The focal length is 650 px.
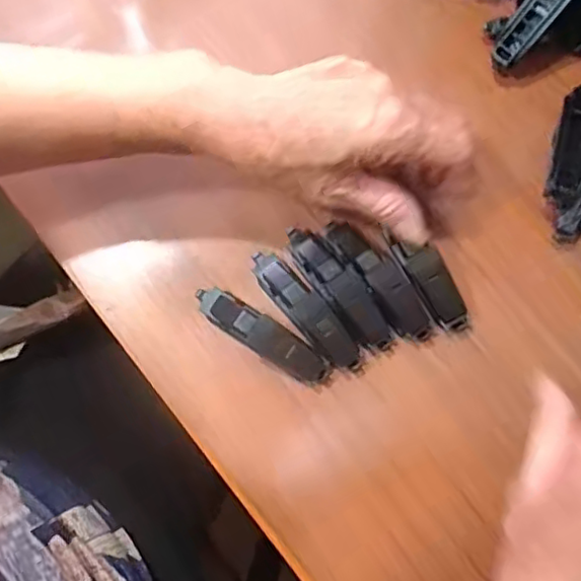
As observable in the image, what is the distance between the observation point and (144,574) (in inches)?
16.16

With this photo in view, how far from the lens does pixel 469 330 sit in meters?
0.368

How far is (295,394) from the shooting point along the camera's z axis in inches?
13.97

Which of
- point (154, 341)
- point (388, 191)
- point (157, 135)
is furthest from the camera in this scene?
point (154, 341)

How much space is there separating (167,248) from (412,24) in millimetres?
209

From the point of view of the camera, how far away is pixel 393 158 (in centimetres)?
30.9

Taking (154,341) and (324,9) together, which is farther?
(324,9)

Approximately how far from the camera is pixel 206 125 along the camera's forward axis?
0.949 feet

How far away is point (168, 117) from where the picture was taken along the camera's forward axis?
28.5 cm

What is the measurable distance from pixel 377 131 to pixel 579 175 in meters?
0.139

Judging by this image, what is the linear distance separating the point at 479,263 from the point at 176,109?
0.194 m

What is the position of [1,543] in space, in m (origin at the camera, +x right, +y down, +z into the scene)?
(-0.138, 0.121, 0.308)

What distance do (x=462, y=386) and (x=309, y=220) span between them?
124 millimetres

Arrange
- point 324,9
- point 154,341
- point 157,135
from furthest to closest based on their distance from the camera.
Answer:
point 324,9
point 154,341
point 157,135

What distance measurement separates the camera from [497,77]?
395mm

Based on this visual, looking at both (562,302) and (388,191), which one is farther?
(562,302)

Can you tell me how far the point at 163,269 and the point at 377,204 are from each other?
128 mm

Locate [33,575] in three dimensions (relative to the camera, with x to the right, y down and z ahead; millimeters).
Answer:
(-121, 135, 307)

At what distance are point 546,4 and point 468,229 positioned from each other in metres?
0.133

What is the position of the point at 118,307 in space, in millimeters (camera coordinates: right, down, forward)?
(-98, 10, 366)

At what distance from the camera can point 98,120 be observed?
0.282 meters

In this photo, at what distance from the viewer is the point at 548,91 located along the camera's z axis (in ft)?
1.293

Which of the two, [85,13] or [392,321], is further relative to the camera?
[85,13]
